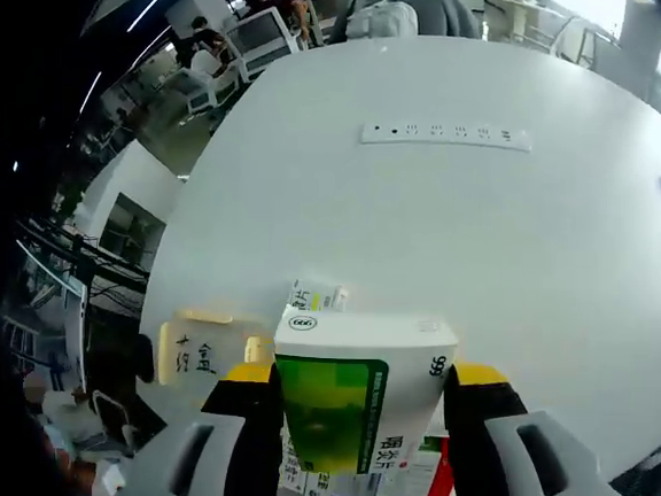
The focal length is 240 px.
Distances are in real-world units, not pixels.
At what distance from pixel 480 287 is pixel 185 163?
2.914 metres

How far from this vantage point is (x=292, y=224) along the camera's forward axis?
362 mm

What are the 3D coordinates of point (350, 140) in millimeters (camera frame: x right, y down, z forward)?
(31, -190, 400)

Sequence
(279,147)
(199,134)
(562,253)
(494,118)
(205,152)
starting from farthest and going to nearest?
(199,134)
(205,152)
(279,147)
(494,118)
(562,253)

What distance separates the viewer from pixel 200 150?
2.265 meters

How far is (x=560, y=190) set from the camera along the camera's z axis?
0.242 m

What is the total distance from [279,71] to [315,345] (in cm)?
89.5

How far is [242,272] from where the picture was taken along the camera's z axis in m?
0.357

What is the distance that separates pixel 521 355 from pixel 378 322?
0.230 metres

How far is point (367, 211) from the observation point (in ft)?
1.081

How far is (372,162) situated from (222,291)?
31.2 centimetres

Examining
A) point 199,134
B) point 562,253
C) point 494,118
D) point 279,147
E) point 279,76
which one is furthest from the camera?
point 199,134

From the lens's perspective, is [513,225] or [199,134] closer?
[513,225]

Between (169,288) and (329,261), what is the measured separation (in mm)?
347

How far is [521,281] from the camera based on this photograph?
0.225 m

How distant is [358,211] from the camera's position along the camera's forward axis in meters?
0.334

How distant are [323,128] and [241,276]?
31.3 cm

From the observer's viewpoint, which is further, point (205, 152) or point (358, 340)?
point (205, 152)

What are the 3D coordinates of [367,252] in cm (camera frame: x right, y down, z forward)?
(4.7, 0.5, 30.6)

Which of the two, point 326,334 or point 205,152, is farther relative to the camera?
point 205,152

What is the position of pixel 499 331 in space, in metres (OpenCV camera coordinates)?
(0.188, 0.094, 0.214)

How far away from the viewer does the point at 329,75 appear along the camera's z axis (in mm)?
546

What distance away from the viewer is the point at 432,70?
0.442m
